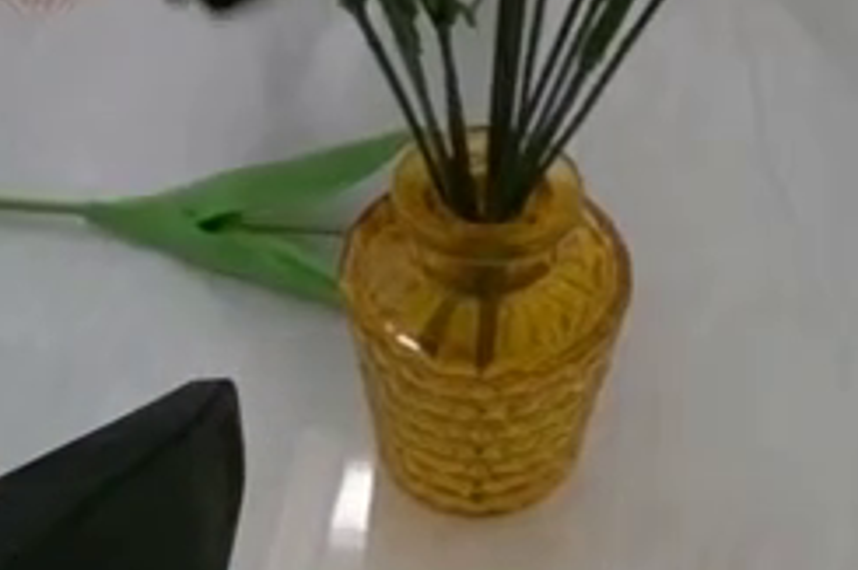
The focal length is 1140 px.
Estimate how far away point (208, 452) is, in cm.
9.9
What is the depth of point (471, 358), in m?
0.28
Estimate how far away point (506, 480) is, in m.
0.31
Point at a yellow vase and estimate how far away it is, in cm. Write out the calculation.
Position in the image: (478, 340)
Opposite edges: (352, 324), (614, 342)
Size in pixels = √((614 − 352)² + (342 − 324)²) = 263 px
Physical size ≈ 6.6 cm
Depth = focal length × physical size / size in pixels = 1140 × 6.6 / 263 = 28.6 cm
